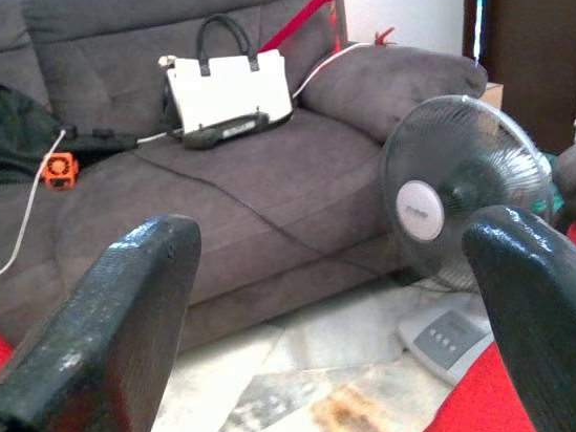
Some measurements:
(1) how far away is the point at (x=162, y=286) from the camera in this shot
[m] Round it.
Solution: Roughly 0.08 metres
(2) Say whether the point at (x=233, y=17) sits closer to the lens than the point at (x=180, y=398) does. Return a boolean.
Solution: False
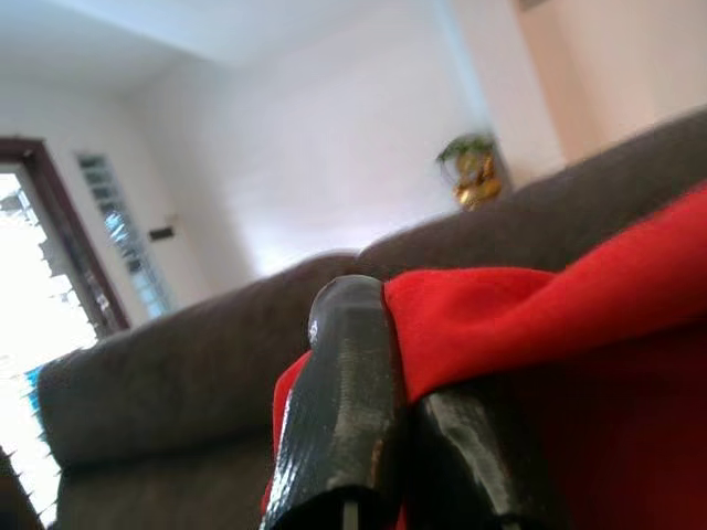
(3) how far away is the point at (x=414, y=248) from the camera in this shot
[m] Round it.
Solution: Roughly 0.53 metres
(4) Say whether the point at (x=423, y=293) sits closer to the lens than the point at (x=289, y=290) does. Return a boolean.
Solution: True
